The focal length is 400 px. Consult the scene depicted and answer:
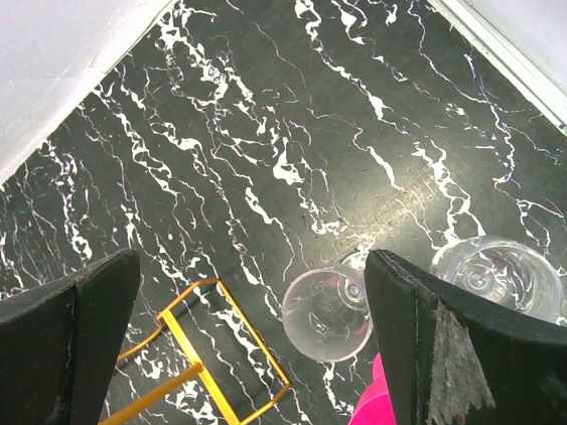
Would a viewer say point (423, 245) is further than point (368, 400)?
Yes

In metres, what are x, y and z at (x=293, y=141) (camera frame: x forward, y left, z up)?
(0.462, -0.011, 0.083)

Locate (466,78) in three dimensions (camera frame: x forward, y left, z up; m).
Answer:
(0.408, -0.188, 0.138)

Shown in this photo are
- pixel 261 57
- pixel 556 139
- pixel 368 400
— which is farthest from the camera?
pixel 261 57

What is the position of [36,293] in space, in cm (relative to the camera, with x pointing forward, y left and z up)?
(9.5, 6.1, -2.0)

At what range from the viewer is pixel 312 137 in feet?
1.495

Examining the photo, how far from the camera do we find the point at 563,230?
1.223 ft

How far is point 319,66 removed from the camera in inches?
18.07

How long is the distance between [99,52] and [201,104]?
18.3cm

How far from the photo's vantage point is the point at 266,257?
46.3 centimetres

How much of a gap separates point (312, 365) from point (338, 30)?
1.243 ft

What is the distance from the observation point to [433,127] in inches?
16.34

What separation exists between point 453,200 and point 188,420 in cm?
40.0

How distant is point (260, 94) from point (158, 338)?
333mm

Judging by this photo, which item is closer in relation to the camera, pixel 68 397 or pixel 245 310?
pixel 68 397

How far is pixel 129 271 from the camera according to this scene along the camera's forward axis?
13.7cm

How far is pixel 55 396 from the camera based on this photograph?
89 millimetres

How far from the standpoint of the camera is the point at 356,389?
42.1cm

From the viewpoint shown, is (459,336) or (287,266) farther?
(287,266)

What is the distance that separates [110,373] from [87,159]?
0.511 metres

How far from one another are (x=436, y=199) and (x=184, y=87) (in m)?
0.341

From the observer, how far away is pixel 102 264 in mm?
120

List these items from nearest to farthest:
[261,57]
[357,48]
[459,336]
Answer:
[459,336] → [357,48] → [261,57]
